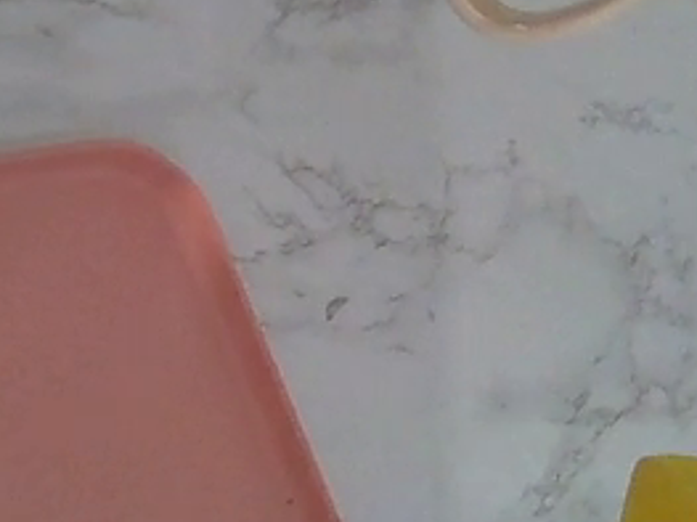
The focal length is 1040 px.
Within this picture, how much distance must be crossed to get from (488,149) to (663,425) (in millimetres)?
147

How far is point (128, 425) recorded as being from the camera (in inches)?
12.59

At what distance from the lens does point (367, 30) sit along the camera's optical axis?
472 mm

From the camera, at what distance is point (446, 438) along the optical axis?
40.6 cm

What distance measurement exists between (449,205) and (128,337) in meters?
0.178

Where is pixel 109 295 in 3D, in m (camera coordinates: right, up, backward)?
(-0.077, -0.011, -0.332)

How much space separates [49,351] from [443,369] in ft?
0.549

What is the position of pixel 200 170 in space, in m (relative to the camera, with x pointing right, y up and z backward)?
(-0.055, 0.033, -0.380)

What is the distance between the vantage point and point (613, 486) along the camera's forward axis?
0.454m

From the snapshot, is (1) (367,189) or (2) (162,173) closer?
(2) (162,173)

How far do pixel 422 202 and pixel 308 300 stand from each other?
0.281ft

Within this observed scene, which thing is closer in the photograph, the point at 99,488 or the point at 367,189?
the point at 99,488

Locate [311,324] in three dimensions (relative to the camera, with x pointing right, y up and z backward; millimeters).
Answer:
(-14, -23, -385)

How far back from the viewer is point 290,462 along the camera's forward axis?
1.144ft

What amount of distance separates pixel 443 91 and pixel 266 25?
10.0 cm

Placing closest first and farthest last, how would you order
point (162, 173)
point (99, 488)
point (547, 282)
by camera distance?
point (99, 488), point (162, 173), point (547, 282)

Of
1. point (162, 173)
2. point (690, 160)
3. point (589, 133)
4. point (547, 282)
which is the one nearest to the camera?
point (162, 173)

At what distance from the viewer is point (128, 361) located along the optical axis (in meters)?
0.328

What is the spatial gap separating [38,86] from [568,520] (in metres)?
0.265

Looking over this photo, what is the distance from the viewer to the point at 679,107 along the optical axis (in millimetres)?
623

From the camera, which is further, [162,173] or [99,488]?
[162,173]

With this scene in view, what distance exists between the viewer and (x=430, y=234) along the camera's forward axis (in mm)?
444

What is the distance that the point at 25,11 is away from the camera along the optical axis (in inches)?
14.09
